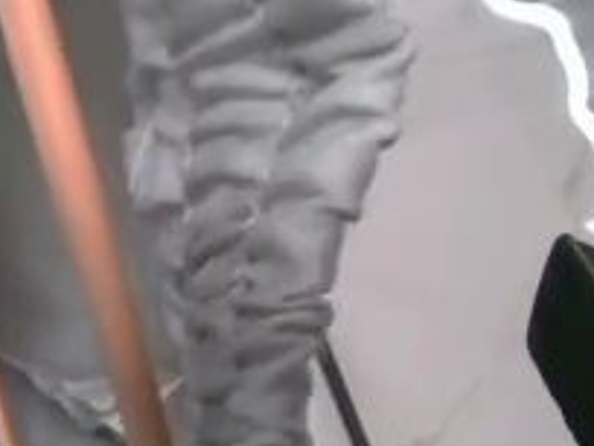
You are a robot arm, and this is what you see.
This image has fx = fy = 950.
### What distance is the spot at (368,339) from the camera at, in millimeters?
1253 millimeters or so.

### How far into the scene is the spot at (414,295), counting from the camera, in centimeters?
It's roughly 130.7 centimeters from the lens.

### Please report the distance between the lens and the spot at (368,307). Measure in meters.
Somewhere near 1.271 meters.

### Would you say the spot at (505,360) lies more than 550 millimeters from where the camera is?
Yes.

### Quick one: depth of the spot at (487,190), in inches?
56.0 inches or so.

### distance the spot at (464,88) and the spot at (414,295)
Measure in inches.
approx 14.0 inches

